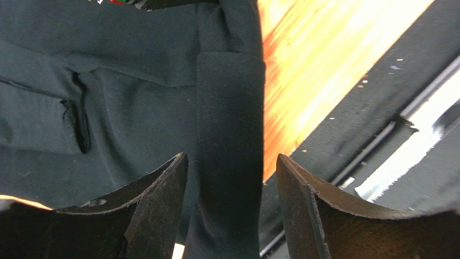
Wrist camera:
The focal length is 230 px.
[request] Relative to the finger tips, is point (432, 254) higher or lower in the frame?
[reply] Point (432, 254) is lower in the frame.
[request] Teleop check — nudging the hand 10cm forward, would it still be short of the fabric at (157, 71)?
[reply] No.
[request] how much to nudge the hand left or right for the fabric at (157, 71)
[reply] Maybe 6cm left.
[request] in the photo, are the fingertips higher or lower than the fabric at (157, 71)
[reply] In the photo, the fingertips appear lower than the fabric at (157, 71).
